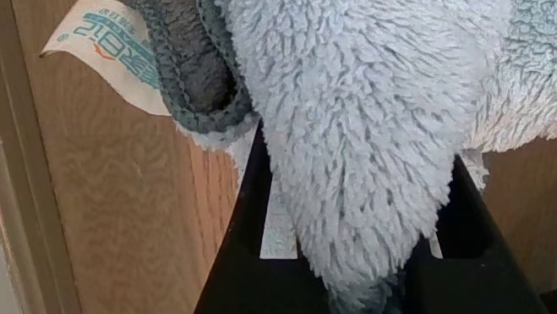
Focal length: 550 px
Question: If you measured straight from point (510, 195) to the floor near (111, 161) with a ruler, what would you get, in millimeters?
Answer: About 337 mm

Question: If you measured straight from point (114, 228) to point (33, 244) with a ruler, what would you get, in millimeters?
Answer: About 72 mm

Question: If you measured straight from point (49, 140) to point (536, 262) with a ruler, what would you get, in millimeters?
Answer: About 435 mm

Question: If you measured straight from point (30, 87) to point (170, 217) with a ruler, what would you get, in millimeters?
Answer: About 160 mm

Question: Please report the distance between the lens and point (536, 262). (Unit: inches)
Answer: About 18.9 in

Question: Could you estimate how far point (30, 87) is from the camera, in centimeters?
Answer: About 45.4 cm

